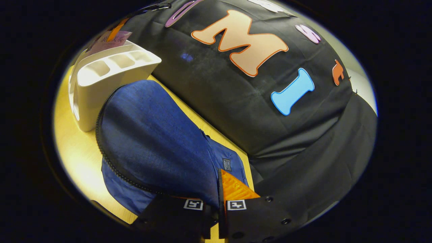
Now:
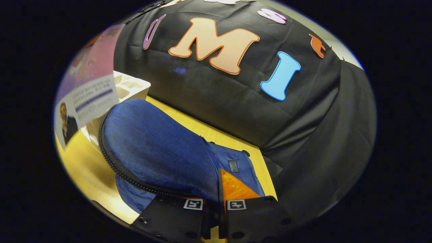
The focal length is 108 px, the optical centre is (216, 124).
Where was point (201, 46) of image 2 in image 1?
[228, 38]
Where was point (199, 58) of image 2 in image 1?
[220, 49]
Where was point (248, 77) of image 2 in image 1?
[262, 83]
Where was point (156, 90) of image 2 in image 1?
[161, 68]
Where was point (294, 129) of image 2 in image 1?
[286, 145]
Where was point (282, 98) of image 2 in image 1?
[287, 113]
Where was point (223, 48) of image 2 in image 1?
[249, 47]
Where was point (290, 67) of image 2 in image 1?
[304, 85]
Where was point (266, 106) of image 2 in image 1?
[268, 115]
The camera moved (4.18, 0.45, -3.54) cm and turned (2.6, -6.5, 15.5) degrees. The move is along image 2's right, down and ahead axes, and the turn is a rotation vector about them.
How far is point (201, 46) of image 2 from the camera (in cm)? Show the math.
In image 1: (228, 38)
Lens distortion: too large to triangulate
Depth ~ 36.5 cm
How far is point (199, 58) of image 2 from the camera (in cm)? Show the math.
In image 1: (220, 49)
Lens distortion: too large to triangulate
Depth ~ 40.6 cm
